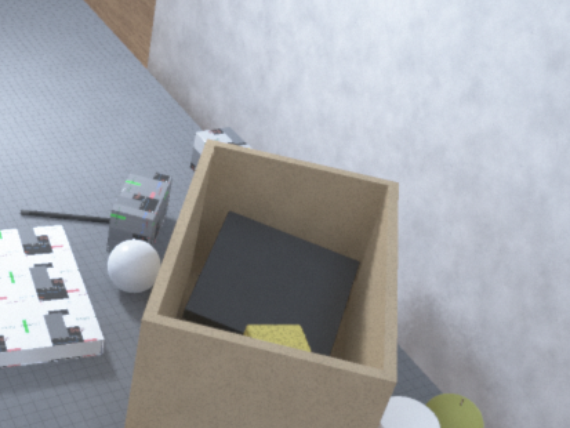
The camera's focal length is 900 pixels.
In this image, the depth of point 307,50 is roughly 1.93 meters.
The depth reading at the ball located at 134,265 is 1.21 meters.
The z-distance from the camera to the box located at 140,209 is 1.30 meters.
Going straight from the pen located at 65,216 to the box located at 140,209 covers 0.14 meters.
